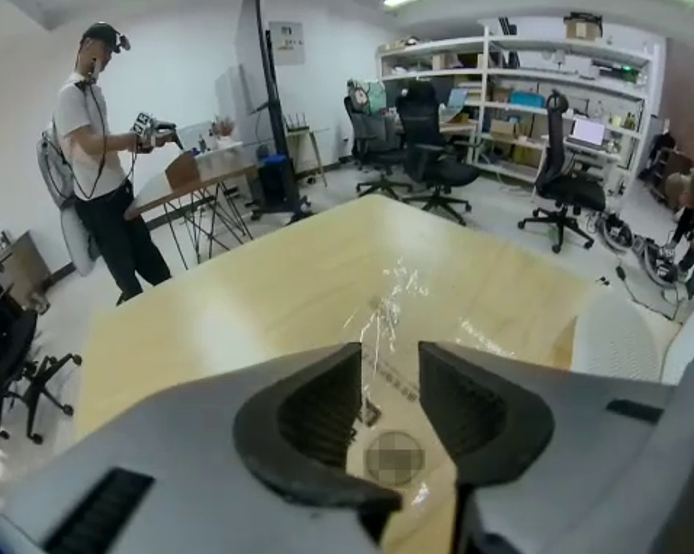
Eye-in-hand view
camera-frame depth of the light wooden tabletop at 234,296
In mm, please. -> 291 millimeters
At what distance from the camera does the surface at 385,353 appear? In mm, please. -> 207 millimeters
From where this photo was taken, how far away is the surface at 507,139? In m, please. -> 1.915 meters
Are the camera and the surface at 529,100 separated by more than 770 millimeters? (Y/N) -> Y
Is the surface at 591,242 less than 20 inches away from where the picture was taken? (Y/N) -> N
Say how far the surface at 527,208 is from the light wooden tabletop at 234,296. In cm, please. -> 267.7 centimeters
